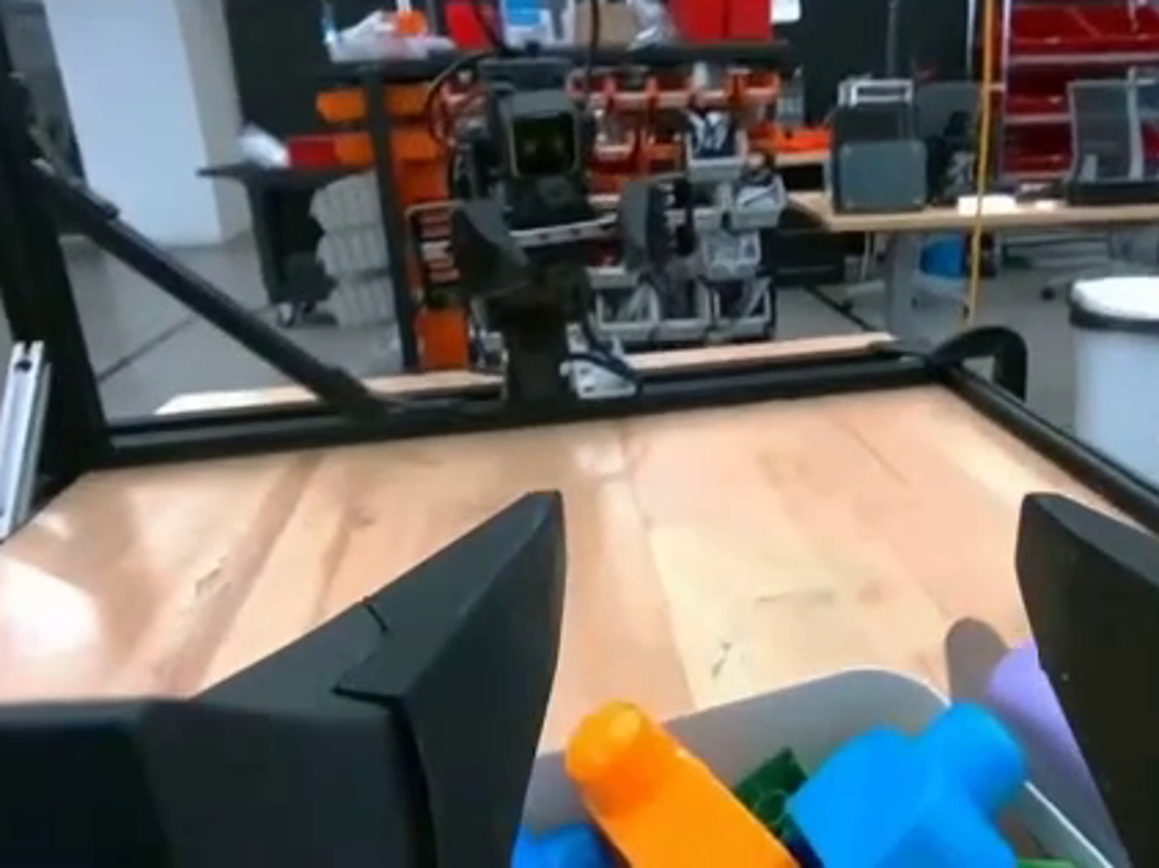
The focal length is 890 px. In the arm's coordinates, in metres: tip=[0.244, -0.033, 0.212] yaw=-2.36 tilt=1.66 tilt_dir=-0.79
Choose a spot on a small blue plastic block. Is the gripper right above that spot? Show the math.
Small blue plastic block: pixel (893, 808)
Going straight down, the gripper lands: below the picture
Gap right in the picture: about 0.027 m
Gap up in the picture: about 0.079 m
Picture right, in the arm's axes = (cos(yaw), sin(yaw)) = (cos(-2.36), sin(-2.36)) = (-0.710, -0.704)
Picture up, in the arm's axes = (-sin(yaw), cos(yaw)) = (0.704, -0.710)
Move = gap right * picture right + gap up * picture up = 0.027 * (-0.710, -0.704) + 0.079 * (0.704, -0.710) = (0.036, -0.075) m
Target = tip + move = (0.244, -0.033) + (0.036, -0.075) = (0.280, -0.108) m
Distance to move = sqrt(0.036^2 + (-0.075)^2) = 0.083 m
Lined up (within 0.02 m)? 0.083 >= 0.02, so no
